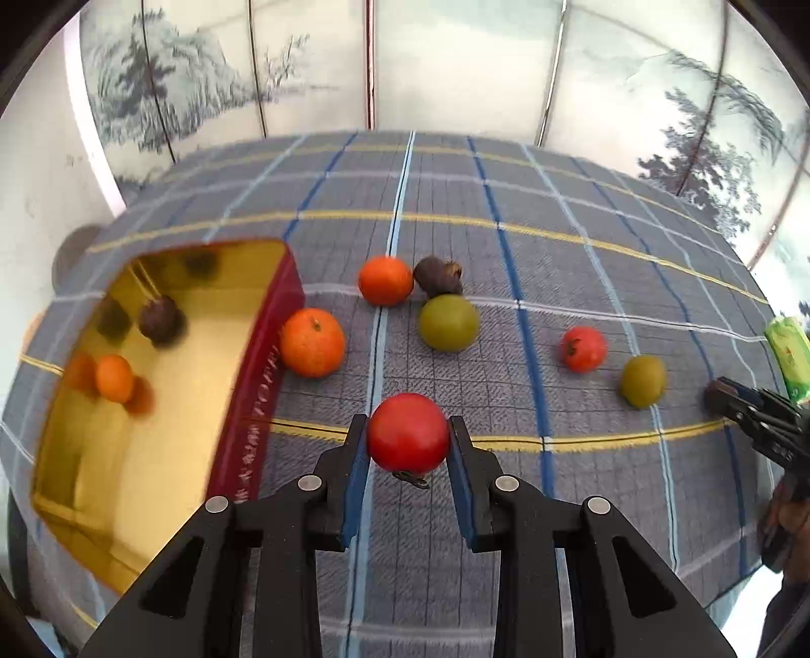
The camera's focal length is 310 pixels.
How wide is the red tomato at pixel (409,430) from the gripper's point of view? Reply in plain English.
The physical width of the red tomato at pixel (409,430) comes out to 29 mm.
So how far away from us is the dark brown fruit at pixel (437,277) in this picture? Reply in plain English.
Looking through the camera, the dark brown fruit at pixel (437,277) is about 197 mm away.
